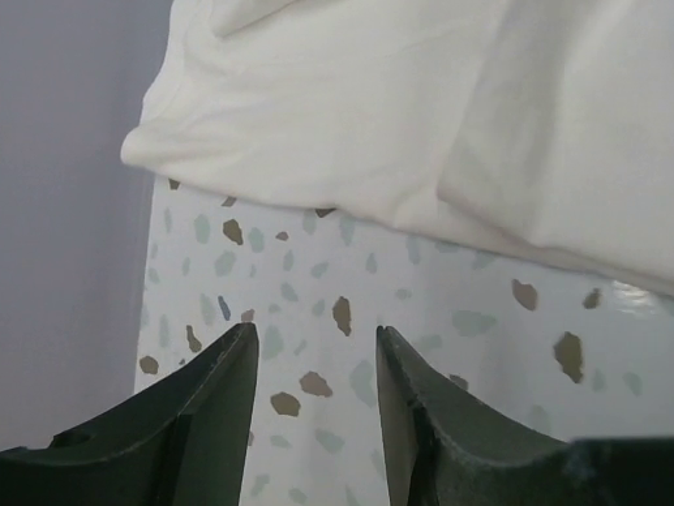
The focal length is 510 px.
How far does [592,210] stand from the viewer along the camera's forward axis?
0.19 metres

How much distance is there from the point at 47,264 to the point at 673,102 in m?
0.34

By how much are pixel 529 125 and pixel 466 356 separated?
0.10 meters

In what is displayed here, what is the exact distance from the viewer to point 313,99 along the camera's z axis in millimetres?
277

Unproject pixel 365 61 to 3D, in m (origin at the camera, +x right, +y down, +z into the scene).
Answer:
(0.015, -0.098, 0.259)

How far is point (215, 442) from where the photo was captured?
96 mm

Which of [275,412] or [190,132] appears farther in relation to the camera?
[190,132]

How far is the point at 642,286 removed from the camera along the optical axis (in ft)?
0.60

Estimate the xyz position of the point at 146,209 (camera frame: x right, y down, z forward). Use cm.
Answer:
(-13.3, -3.1, 35.6)

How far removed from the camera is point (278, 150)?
288 mm

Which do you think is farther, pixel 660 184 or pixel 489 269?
pixel 489 269

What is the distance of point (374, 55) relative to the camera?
257mm

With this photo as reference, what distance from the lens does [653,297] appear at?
18.0cm

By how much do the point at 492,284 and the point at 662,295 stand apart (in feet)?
0.20

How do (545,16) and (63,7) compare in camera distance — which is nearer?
(545,16)

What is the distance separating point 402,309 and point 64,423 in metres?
0.24

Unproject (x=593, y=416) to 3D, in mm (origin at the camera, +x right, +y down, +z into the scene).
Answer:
(96, 61, 188)

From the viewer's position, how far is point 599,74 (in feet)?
0.65

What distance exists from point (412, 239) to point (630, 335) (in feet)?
0.32

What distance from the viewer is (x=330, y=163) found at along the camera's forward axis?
0.873 ft

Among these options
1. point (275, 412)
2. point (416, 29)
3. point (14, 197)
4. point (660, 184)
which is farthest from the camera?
point (14, 197)

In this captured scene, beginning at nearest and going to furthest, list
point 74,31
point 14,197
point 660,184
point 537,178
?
point 660,184, point 537,178, point 14,197, point 74,31

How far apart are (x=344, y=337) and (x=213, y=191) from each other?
12.9 cm
